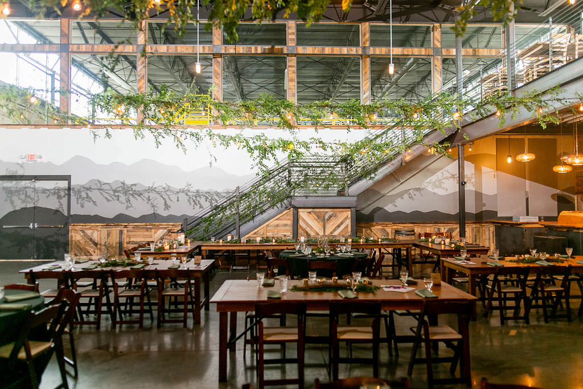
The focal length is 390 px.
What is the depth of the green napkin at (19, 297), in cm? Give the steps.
Endpoints: (3, 299), (40, 294)
Actual size ≈ 35.2 cm
Apparent size = sqrt((40 - 3)^2 + (299 - 294)^2) = 37 px
Distance from the camera = focal length * actual size / apparent size = 390 * 35.2 / 37 = 371.0 cm
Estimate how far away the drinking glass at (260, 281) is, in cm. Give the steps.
Endpoints: (260, 272), (260, 288)
Actual size ≈ 18.4 cm
Apparent size = 288 - 272 = 16 px
Distance from the camera = focal length * actual size / apparent size = 390 * 18.4 / 16 = 448.5 cm
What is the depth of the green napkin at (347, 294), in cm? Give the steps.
Endpoints: (338, 294), (356, 294)
Actual size ≈ 18.3 cm
Apparent size = 356 - 338 = 18 px
Distance from the camera = focal length * actual size / apparent size = 390 * 18.3 / 18 = 396.5 cm
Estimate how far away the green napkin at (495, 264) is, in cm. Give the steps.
Endpoints: (486, 263), (503, 265)
Actual size ≈ 25.7 cm
Apparent size = sqrt((503 - 486)^2 + (265 - 263)^2) = 17 px
Distance from the camera = focal length * actual size / apparent size = 390 * 25.7 / 17 = 589.6 cm
